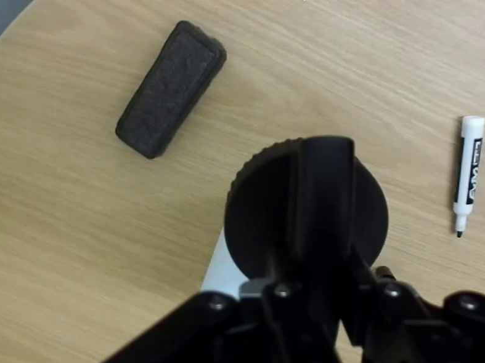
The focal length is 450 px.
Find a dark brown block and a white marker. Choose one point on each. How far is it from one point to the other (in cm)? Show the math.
Dark brown block: pixel (171, 89), depth ~ 41.5 cm
White marker: pixel (468, 166), depth ~ 42.3 cm
Gap in the image plane ~ 28.5 cm
Depth gap = 42.3 - 41.5 = 0.8 cm
Straight-line distance = sqrt(gap in the image plane**2 + depth gap**2) = sqrt(28.5**2 + 0.8**2) = 28.5 cm
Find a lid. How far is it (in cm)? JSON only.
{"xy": [254, 215], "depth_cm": 18.4}
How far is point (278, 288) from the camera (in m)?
0.128
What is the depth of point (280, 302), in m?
0.121
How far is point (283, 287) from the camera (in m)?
0.128
